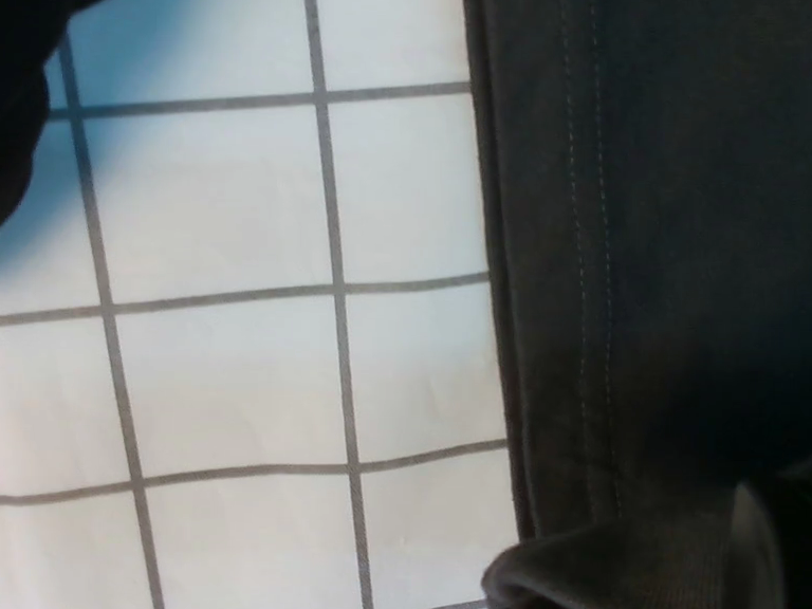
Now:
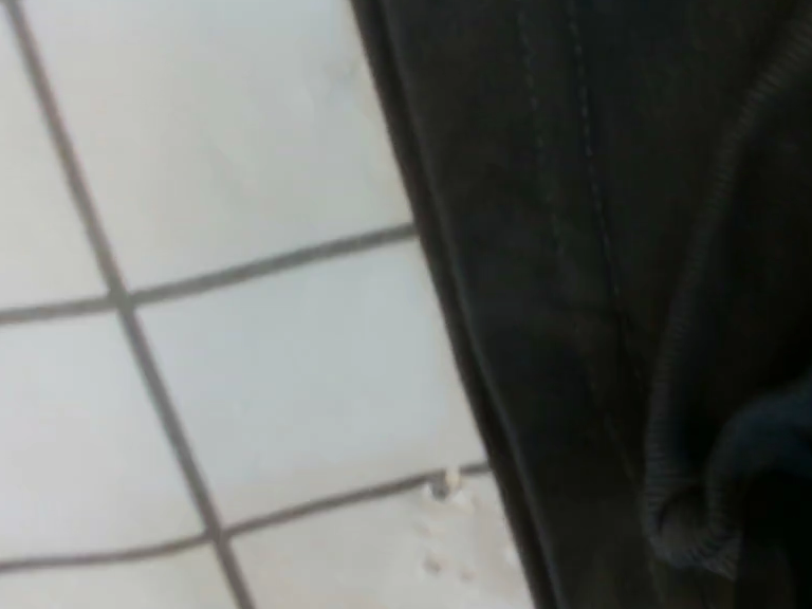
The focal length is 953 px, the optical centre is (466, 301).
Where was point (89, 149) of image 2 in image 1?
[355, 382]
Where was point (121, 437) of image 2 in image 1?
[325, 555]
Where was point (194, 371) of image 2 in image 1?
[381, 517]
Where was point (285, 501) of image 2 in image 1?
[418, 608]
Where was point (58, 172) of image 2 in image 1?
[334, 393]
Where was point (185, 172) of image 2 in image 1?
[406, 400]
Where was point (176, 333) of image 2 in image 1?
[376, 493]
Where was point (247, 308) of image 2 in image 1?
[423, 482]
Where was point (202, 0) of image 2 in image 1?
[439, 310]
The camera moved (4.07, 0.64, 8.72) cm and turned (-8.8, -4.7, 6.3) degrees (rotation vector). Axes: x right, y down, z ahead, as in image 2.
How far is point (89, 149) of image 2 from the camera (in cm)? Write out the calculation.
Match in image 1: (355, 382)
Lens distortion: small
With the camera's turn undone = (355, 382) rotated by (8.8, 4.7, -6.3) degrees = (435, 243)
Shift in x = 435 - 89 = 346 px
Pixels from centre = 435 - 466 = -31 px
Depth = (focal length × move right - pixels from centre × move ahead) / shift = (953 × 4.07 - (-31) × 8.72) / 346 = (3878.71 - (-270.32)) / 346 = 4149.03 / 346 = 12.0 cm
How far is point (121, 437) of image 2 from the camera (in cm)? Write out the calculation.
Match in image 1: (325, 555)
Lens distortion: small
With the camera's turn undone = (325, 555) rotated by (8.8, 4.7, -6.3) degrees = (427, 411)
Shift in x = 427 - 121 = 306 px
Pixels from centre = 427 - 466 = -39 px
Depth = (focal length × move right - pixels from centre × move ahead) / shift = (953 × 4.07 - (-39) × 8.72) / 306 = (3878.71 - (-340.08)) / 306 = 4218.79 / 306 = 13.8 cm
